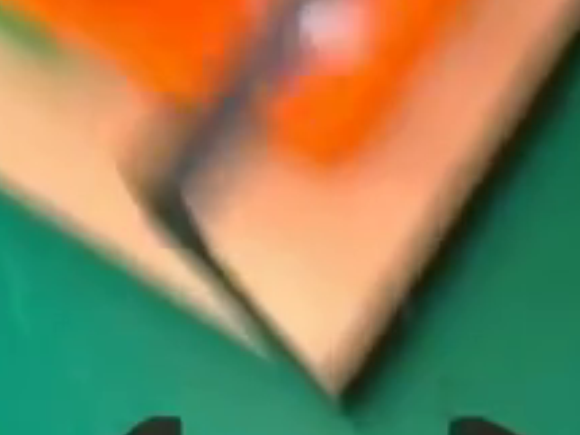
1. For this image, determine the depth of the point at x=292, y=187.
29.0cm
2. distance the point at x=292, y=187 and the point at x=376, y=168
2.8cm
3. What's the distance between the point at x=260, y=339 and the point at x=298, y=276?
4.7cm
4. how far away is the point at x=354, y=36 from the camera in this shot
24.5cm
5. How far off is the point at x=387, y=263 from whoever took this picture?
27.7cm
